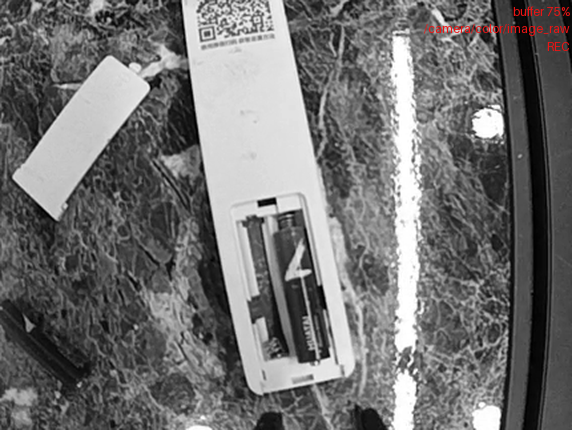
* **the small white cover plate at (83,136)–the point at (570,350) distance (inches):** 8
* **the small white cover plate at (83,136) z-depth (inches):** 6
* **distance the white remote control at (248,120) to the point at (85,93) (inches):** 3
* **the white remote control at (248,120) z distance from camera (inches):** 6
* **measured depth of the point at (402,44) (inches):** 7
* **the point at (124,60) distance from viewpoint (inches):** 6
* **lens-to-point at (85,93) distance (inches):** 6
